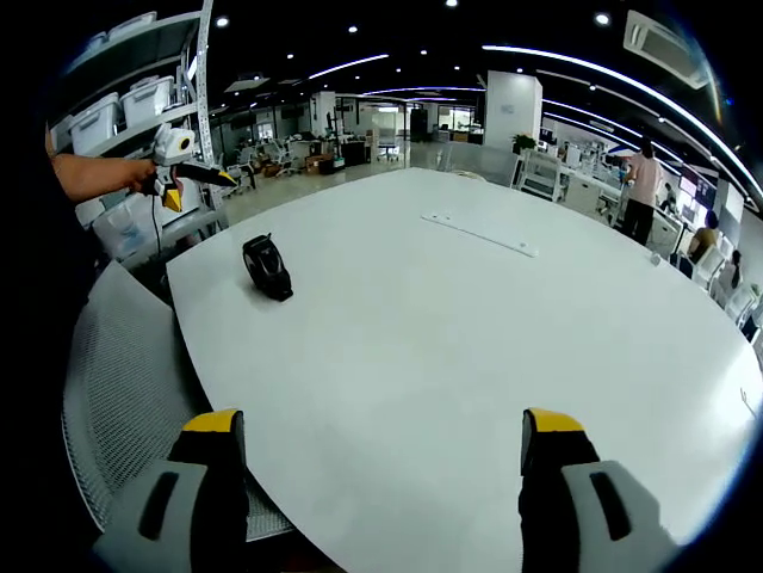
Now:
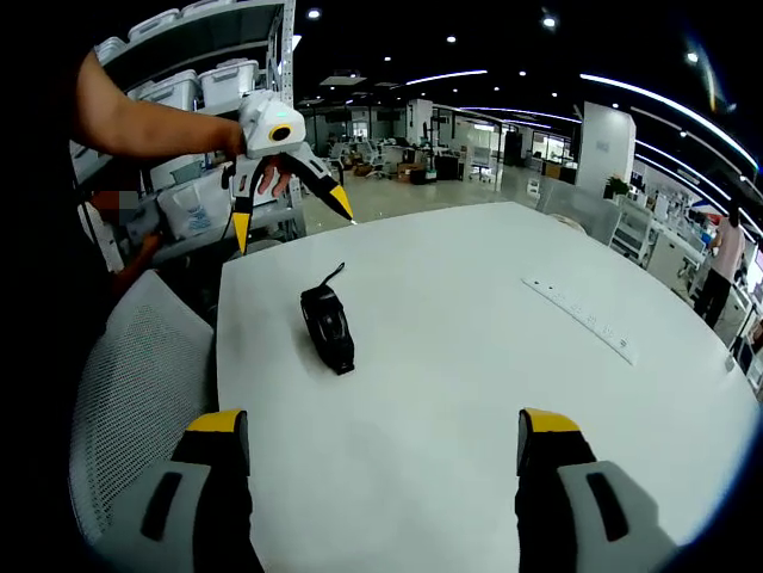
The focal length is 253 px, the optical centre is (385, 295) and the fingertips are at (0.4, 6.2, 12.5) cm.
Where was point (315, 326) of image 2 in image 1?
[257, 266]
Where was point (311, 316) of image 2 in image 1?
[254, 257]
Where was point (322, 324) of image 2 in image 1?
[262, 258]
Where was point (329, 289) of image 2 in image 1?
[265, 237]
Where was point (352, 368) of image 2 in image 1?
[291, 293]
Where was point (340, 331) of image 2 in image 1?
[277, 264]
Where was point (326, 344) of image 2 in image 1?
[267, 277]
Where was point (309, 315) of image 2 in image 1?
[252, 257]
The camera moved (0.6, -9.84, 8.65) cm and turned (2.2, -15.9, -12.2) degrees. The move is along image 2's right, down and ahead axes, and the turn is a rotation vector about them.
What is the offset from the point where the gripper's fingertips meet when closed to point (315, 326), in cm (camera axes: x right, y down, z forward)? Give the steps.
Match in image 1: (257, 266)
Lens distortion: too large to triangulate
Estimated depth ~ 30.4 cm
Right of the camera ~ -8.7 cm
Down from the camera ~ 3.9 cm
From the fingertips = (right, down, depth) - fingertips = (-8.7, 3.9, 30.4) - (0.4, 6.2, 12.5) = (-9.1, -2.3, 17.9) cm
Between the fingers? no
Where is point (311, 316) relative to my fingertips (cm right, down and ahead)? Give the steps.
Match in image 1: (254, 257)
Lens distortion: too large to triangulate
Estimated depth ~ 30.1 cm
Right of the camera ~ -9.1 cm
Down from the camera ~ 2.7 cm
From the fingertips = (right, down, depth) - fingertips = (-9.1, 2.7, 30.1) - (0.4, 6.2, 12.5) = (-9.5, -3.5, 17.6) cm
Between the fingers? no
